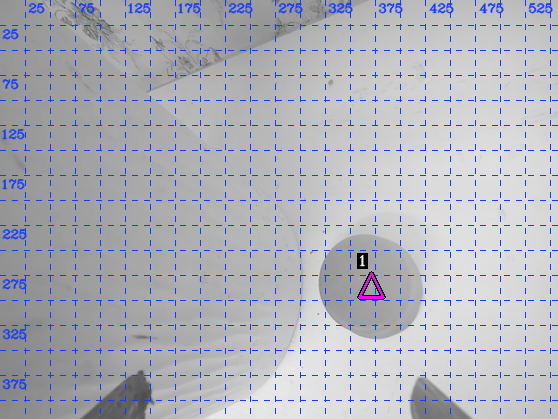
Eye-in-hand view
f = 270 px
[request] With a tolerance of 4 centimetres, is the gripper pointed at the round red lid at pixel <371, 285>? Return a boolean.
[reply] False
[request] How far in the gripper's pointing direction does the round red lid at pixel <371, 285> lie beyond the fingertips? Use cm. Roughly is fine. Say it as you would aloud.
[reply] Nine centimetres
